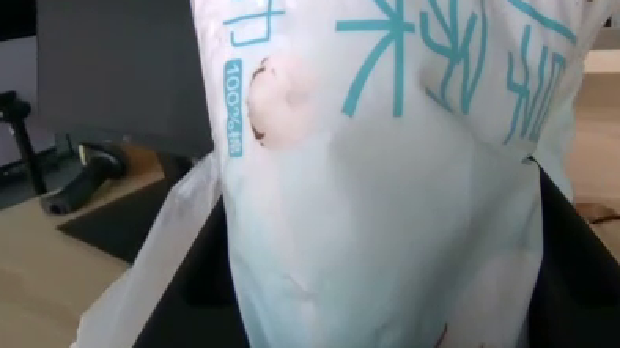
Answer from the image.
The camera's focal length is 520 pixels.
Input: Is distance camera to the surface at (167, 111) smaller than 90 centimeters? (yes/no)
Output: Yes.
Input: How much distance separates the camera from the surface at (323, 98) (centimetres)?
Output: 7
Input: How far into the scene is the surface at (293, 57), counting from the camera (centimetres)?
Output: 7
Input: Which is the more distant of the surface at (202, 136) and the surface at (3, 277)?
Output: surface at (3, 277)
